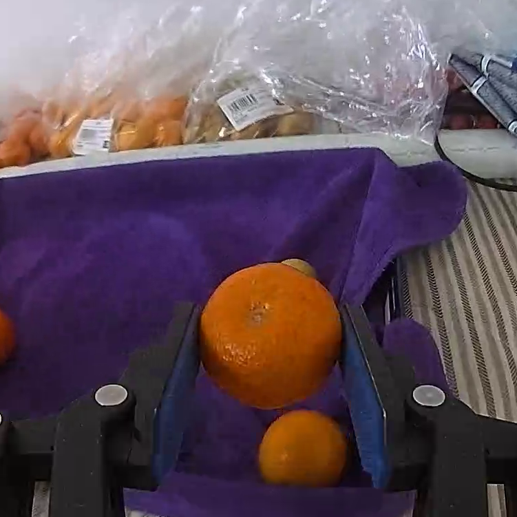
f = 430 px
[request] How wide should I open the fingers to get around the orange @ [270, 327]? I need it in centimeters.
[reply] 4 cm wide.
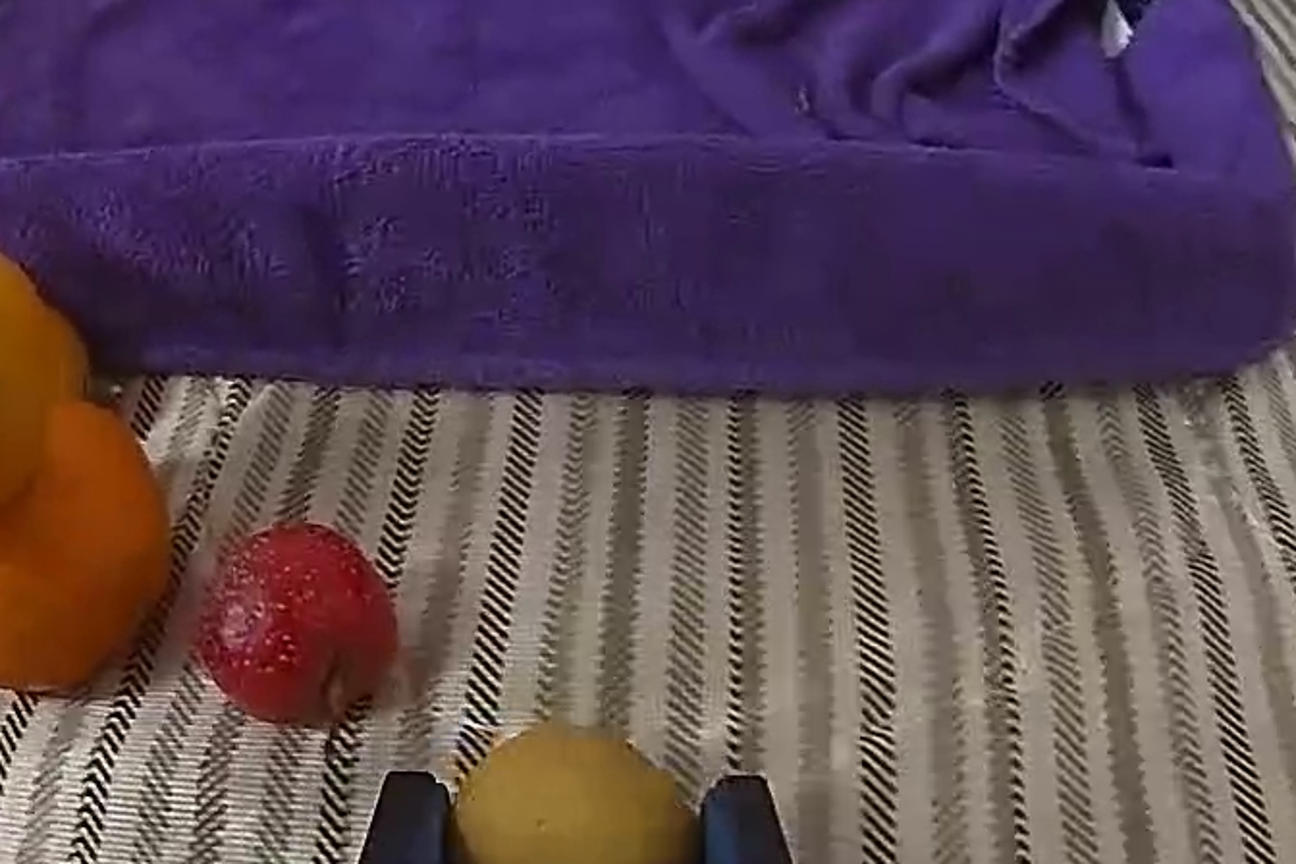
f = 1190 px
[request] How wide should I open the fingers to get around the small red fruit @ [299, 637]? I need it in centimeters.
[reply] 2 cm wide.
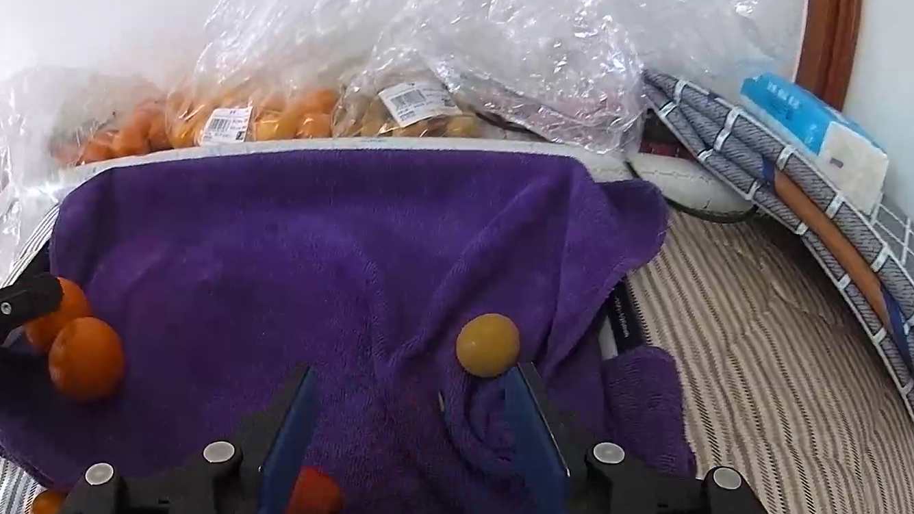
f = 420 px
[request] How wide should I open the fingers to get around the small tan ball-shaped fruit @ [487, 345]? I need it in centimeters.
[reply] 2 cm wide.
